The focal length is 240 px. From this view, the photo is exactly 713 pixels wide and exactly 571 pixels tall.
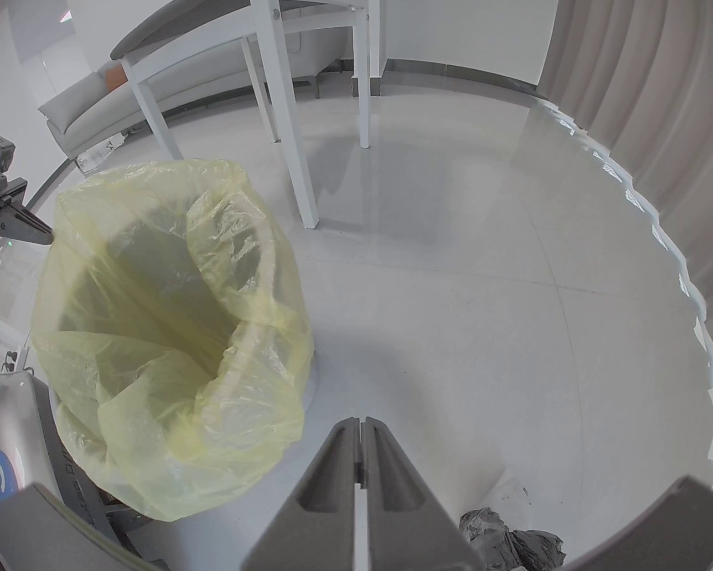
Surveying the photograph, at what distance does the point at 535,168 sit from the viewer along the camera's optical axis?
61.4 centimetres

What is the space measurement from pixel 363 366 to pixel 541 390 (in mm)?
281

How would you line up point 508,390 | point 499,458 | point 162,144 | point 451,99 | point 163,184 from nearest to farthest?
point 163,184
point 499,458
point 508,390
point 162,144
point 451,99

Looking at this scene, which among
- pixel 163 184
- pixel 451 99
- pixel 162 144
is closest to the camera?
pixel 163 184

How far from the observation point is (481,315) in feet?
1.169

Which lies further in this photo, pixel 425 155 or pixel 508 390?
pixel 425 155

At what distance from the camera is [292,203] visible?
525 mm

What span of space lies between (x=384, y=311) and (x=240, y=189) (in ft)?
0.907

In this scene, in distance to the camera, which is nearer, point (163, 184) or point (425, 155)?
point (163, 184)

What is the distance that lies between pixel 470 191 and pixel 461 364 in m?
0.431

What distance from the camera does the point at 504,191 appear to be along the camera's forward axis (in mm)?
535

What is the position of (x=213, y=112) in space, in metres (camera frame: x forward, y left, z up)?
(1.128, 0.874, 1.076)

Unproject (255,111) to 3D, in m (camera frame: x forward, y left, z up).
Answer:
(0.989, 0.511, 0.885)

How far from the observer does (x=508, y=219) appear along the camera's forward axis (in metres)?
0.476

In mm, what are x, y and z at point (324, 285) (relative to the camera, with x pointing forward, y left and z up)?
(402, 54, 1)

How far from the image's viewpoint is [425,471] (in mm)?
246

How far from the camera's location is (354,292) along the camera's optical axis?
1.280ft

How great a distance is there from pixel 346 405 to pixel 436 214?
1.352 ft

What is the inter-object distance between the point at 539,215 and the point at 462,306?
37.3 cm

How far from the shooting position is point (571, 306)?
1.156 feet

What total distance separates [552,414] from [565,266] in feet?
1.032

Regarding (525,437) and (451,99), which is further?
(451,99)

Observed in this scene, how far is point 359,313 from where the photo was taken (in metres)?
0.370
